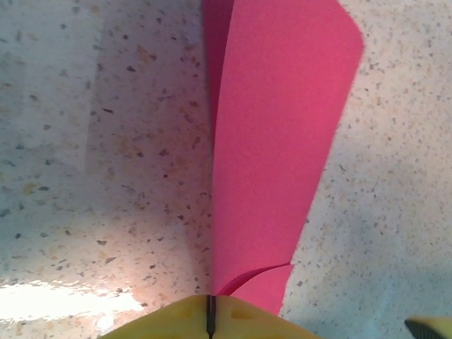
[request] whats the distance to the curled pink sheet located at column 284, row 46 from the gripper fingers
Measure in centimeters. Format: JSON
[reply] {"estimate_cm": 10.7}
